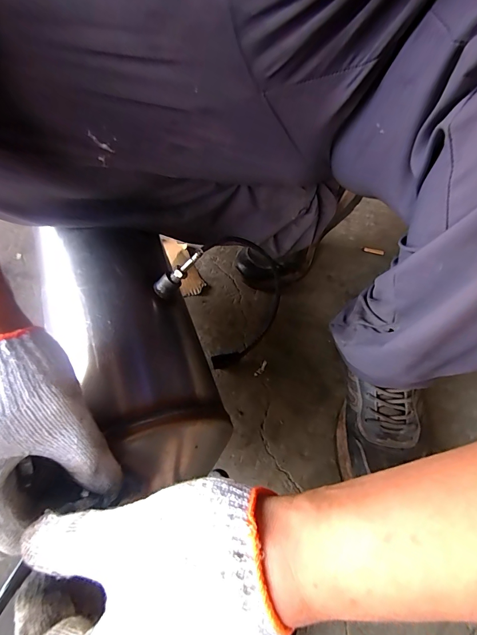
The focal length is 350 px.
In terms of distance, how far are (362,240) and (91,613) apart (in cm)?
69.3

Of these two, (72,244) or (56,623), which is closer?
(56,623)

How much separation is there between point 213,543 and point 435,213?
0.219 metres

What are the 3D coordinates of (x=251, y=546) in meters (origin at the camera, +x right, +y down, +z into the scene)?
(0.006, 0.096, 0.145)

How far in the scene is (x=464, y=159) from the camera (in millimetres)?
173

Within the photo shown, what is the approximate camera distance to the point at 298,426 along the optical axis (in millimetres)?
463

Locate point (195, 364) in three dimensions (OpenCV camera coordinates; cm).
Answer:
(-4.2, 4.5, 33.6)

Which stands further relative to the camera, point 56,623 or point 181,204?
point 181,204

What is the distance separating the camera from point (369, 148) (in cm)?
29.6

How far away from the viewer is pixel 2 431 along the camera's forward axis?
0.189m

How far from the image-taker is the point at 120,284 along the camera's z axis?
1.076 ft

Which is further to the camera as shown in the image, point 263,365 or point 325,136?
point 263,365

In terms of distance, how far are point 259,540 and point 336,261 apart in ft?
1.905

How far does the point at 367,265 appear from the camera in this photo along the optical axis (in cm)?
66.0

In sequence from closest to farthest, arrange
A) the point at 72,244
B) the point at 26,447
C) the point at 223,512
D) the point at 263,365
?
the point at 223,512, the point at 26,447, the point at 72,244, the point at 263,365

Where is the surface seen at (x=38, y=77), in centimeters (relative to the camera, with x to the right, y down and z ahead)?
(-14.0, -16.8, 24.3)

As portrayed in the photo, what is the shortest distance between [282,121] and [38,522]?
1.108ft

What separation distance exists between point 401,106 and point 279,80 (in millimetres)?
91

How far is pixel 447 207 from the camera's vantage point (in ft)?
0.649

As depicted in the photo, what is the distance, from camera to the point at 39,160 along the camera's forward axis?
0.272 m

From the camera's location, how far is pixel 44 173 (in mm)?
284

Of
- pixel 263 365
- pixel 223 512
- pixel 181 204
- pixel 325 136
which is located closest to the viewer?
pixel 223 512

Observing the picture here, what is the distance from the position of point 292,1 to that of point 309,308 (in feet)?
1.389
